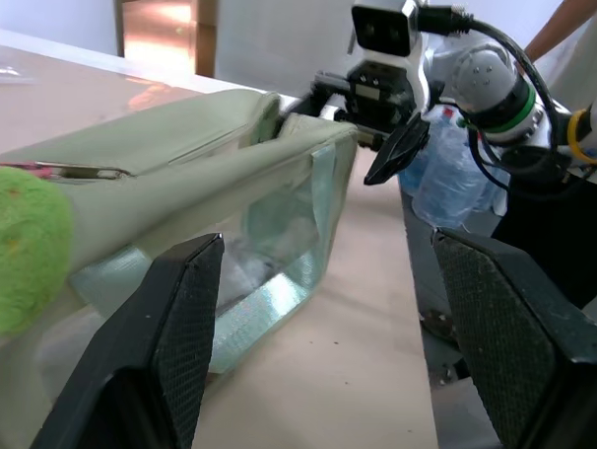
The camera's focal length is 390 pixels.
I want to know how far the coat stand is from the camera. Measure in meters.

Not in frame

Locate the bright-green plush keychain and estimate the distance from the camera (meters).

(19,247), 0.102 meters

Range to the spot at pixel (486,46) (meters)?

About 0.307 meters

